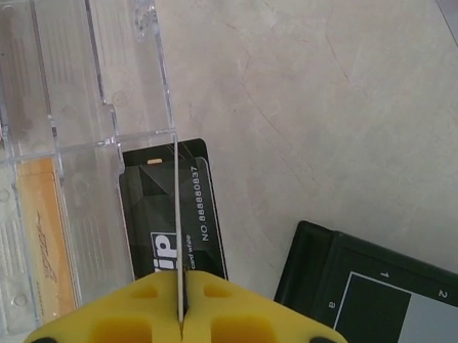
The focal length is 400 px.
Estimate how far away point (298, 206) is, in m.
0.263
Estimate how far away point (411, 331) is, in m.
0.228
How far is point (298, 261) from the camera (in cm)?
25.2
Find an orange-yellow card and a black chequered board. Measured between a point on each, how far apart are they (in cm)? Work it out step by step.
Orange-yellow card: pixel (45, 234), depth ≈ 23.4 cm
Black chequered board: pixel (406, 306), depth ≈ 22.8 cm
Gap in the image plane ≈ 21.1 cm
Depth gap = 23.4 - 22.8 = 0.6 cm
Total distance = sqrt(gap in the image plane^2 + depth gap^2) = sqrt(21.1^2 + 0.6^2) = 21.1 cm
